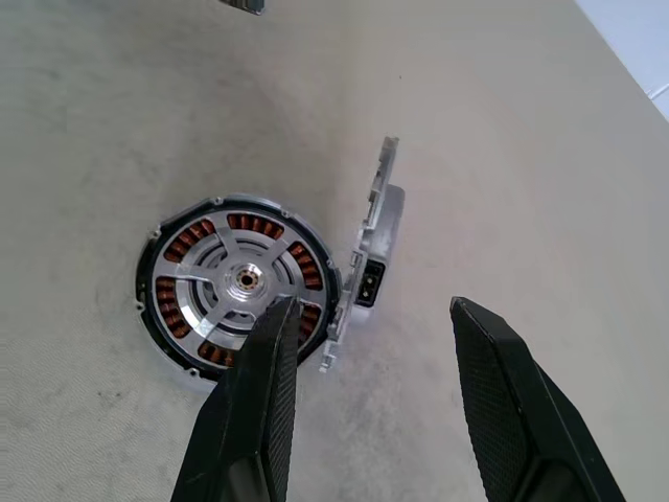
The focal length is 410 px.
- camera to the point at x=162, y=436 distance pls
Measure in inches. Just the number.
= 6.6
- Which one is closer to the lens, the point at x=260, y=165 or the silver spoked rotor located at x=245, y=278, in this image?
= silver spoked rotor located at x=245, y=278
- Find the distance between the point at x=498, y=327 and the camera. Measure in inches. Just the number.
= 3.3
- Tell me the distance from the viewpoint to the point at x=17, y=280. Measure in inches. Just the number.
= 6.6
